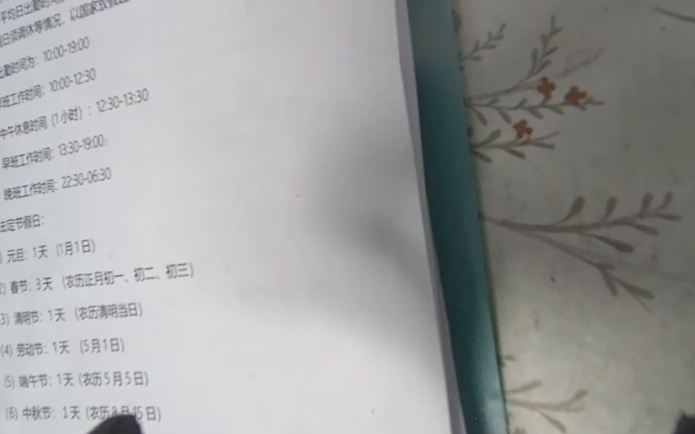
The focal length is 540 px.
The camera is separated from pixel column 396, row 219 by 13 cm.
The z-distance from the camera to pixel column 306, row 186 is 14 cm.
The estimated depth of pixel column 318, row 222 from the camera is 14 cm.
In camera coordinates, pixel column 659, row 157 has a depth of 11 cm.
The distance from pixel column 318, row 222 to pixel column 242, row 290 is 3 cm.
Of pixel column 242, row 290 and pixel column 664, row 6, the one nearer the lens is pixel column 664, row 6.
